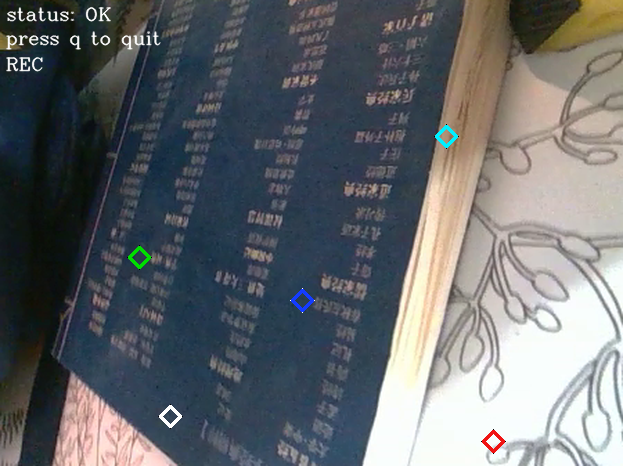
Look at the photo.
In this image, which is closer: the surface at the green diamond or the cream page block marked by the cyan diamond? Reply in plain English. Between the surface at the green diamond and the cream page block marked by the cyan diamond, the one more in the foreground is the cream page block marked by the cyan diamond.
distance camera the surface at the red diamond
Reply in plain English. The distance between the camera and the surface at the red diamond comes out to 0.083 m.
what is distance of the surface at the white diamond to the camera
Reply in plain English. The surface at the white diamond sits 0.118 m from the camera.
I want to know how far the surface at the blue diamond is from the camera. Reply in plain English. The distance from the camera to the surface at the blue diamond is 0.100 m.
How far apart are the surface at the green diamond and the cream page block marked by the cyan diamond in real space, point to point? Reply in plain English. The distance of the surface at the green diamond from the cream page block marked by the cyan diamond is about 0.088 m.
